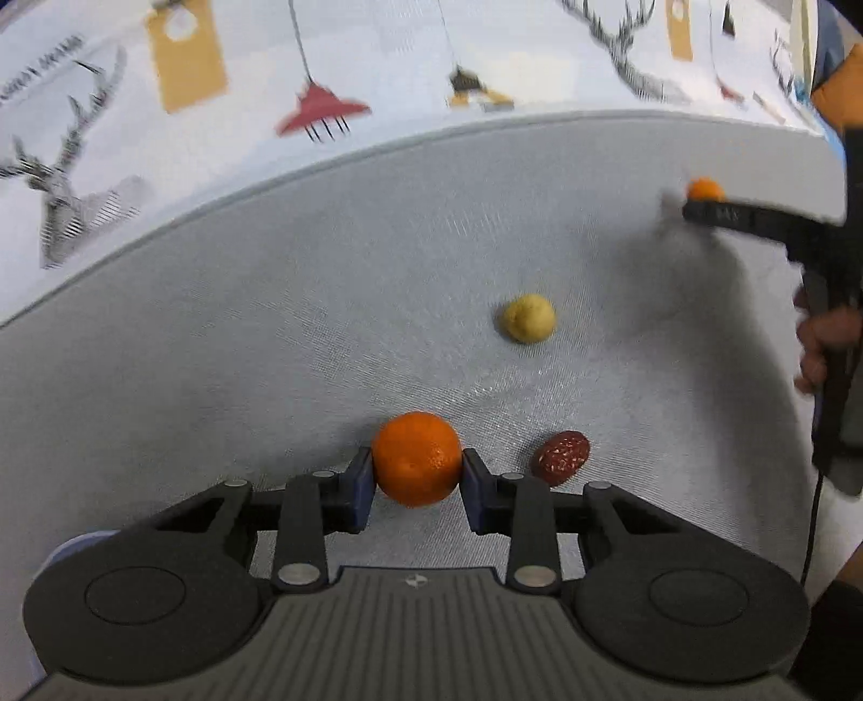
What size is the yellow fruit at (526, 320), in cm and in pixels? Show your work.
Physical size ≈ 3.0 cm
Endpoints: (502, 333), (553, 307)
Size in the image = √((553 - 502)² + (333 - 307)²) = 57 px
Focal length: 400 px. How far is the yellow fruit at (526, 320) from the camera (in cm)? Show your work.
Depth = focal length × physical size / size in the image = 400 × 3.0 / 57 = 21.1 cm
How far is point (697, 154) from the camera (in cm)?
29.3
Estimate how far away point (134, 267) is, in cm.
21.9
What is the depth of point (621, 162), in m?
0.272
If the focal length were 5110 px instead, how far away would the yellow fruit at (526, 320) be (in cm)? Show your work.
Depth = focal length × physical size / size in the image = 5110 × 3.0 / 57 = 268.9 cm
